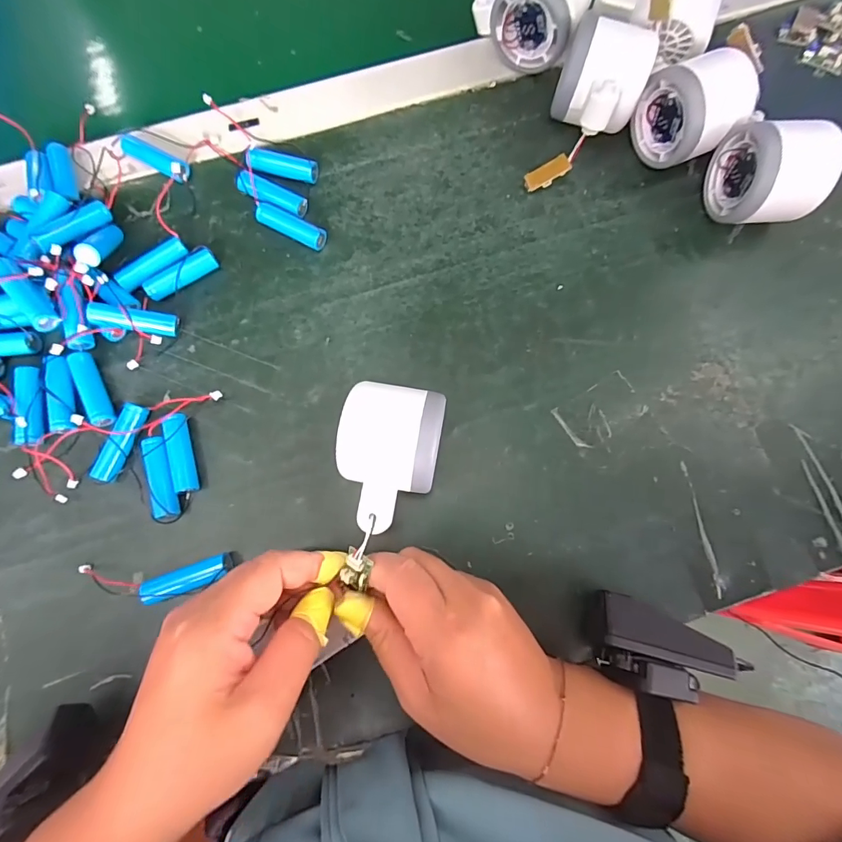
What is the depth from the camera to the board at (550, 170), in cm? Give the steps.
Edge pixels: (524, 187), (569, 160)
Real size parallel to the image plane ≈ 3.8 cm
Size in pixels = √((569 - 524)² + (187 - 160)²) = 52 px
Focal length ≈ 440 px
Distance = focal length × real size / size in pixels = 440 × 3.8 / 52 = 32.2 cm
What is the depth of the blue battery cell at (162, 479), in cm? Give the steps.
Edge pixels: (152, 436), (168, 521)
Real size parallel to the image plane ≈ 5.5 cm
Size in pixels = √((168 - 152)² + (521 - 436)²) = 86 px
Distance = focal length × real size / size in pixels = 440 × 5.5 / 86 = 28.1 cm
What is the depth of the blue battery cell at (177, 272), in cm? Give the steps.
Edge pixels: (146, 295), (213, 255)
Real size parallel to the image plane ≈ 5.4 cm
Size in pixels = √((213 - 146)² + (295 - 255)²) = 78 px
Distance = focal length × real size / size in pixels = 440 × 5.4 / 78 = 30.5 cm
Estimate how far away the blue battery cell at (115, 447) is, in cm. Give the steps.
Edge pixels: (138, 405), (99, 482)
Real size parallel to the image plane ≈ 5.5 cm
Size in pixels = √((138 - 99)² + (482 - 405)²) = 86 px
Distance = focal length × real size / size in pixels = 440 × 5.5 / 86 = 28.1 cm
